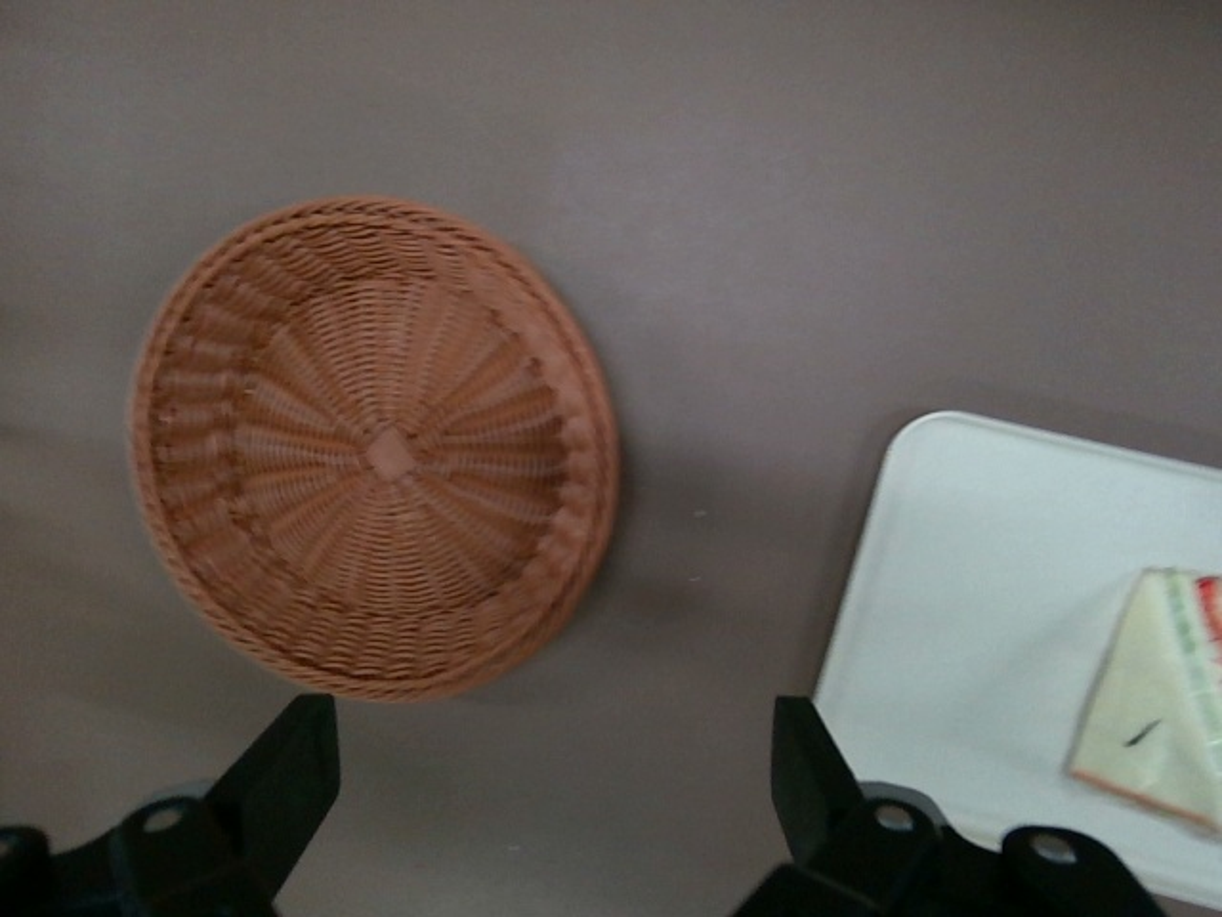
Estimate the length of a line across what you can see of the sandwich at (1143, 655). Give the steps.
True span ≈ 14.7 cm
Edges: (1143, 574), (1143, 803)
Span in the image = 803 - 574 = 229 px
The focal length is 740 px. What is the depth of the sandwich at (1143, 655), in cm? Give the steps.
Depth = focal length · true span / span in the image = 740 · 14.7 / 229 = 47.5 cm
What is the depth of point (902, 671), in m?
0.468
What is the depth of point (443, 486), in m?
0.466
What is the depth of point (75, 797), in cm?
54.7
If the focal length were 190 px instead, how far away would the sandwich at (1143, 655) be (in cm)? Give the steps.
Depth = focal length · true span / span in the image = 190 · 14.7 / 229 = 12.2 cm
